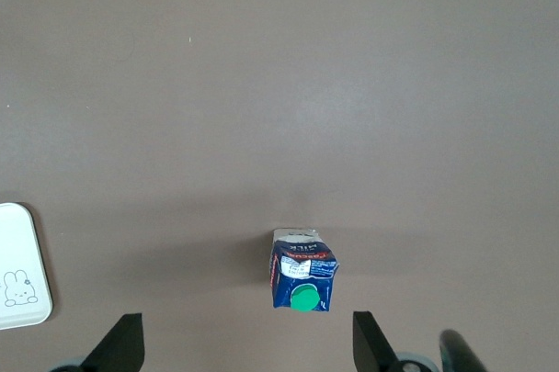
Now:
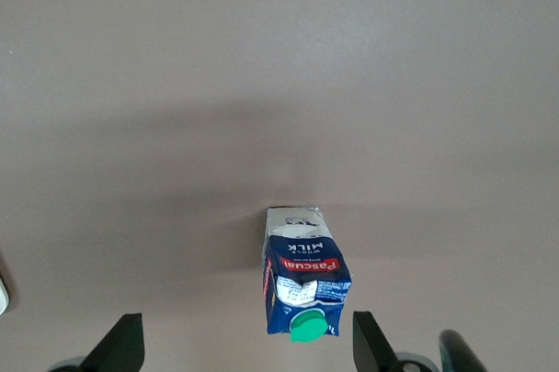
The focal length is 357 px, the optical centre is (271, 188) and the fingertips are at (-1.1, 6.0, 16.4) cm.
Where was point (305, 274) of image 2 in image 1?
[302, 259]
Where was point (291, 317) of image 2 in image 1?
[292, 290]
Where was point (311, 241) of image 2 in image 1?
[307, 244]
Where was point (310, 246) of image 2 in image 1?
[307, 246]
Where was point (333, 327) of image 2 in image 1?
[324, 302]
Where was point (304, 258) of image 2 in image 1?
[302, 252]
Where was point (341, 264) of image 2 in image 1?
[330, 255]
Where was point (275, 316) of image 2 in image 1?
[279, 289]
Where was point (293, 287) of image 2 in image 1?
[293, 264]
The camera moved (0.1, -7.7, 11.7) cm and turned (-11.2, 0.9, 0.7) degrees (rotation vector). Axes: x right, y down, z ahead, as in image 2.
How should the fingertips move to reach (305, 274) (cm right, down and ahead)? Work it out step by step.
In image 1: (302, 259)
Lens distortion: small
Corrected for the turn = (302, 259) rotated by (11.2, -0.9, -0.7) degrees = (296, 188)
Disparity in y = 188 - 274 = -86 px
Pixels from centre = 188 - 188 = 0 px
Depth = (focal length · move down - pixels from centre · move ahead) / disparity = (357 · (-7.7) - 0 · 11.7) / (-86) = (-2748.9 - 0) / (-86) = -2748.9 / (-86) = 32.0 cm
Right of the camera = (x - centre x) · depth / focal length = (305 - 271) · 32.0 / 357 = 3.0 cm
Down from the camera = (y - centre y) · depth / focal length = (274 - 188) · 32.0 / 357 = 7.7 cm
Offset = (right, down, depth) - fingertips = (3.0, 7.7, 32.0) - (-1.1, 6.0, 16.4) = (4.1, 1.7, 15.6) cm
Between the fingers? no
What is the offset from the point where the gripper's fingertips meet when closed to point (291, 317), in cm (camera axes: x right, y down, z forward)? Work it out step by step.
In image 1: (292, 290)
Lens distortion: small
Corrected for the turn = (292, 290) rotated by (11.2, -0.9, -0.7) degrees = (287, 217)
Disparity in y = 217 - 317 = -100 px
Pixels from centre = 217 - 188 = 29 px
Depth = (focal length · move down - pixels from centre · move ahead) / disparity = (357 · (-7.7) - 29 · 11.7) / (-100) = (-2748.9 - 339.3) / (-100) = -3088.2 / (-100) = 30.9 cm
Right of the camera = (x - centre x) · depth / focal length = (291 - 271) · 30.9 / 357 = 1.7 cm
Down from the camera = (y - centre y) · depth / focal length = (317 - 188) · 30.9 / 357 = 11.2 cm
Offset = (right, down, depth) - fingertips = (1.7, 11.2, 30.9) - (-1.1, 6.0, 16.4) = (2.8, 5.2, 14.5) cm
Between the fingers? no
